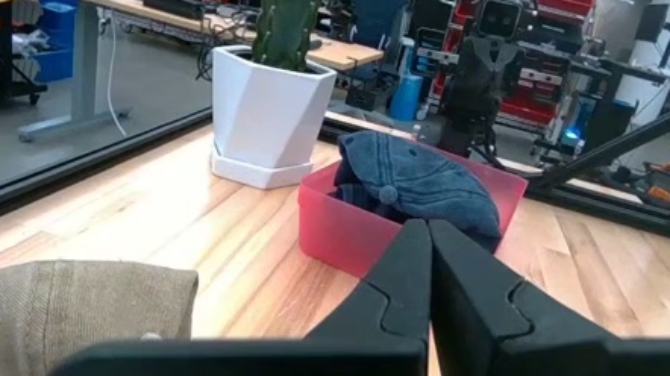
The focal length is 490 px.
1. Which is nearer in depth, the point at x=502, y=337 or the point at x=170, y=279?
The point at x=502, y=337.
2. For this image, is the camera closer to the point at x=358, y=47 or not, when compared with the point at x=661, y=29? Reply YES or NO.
YES.
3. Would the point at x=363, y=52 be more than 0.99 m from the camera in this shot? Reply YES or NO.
YES.
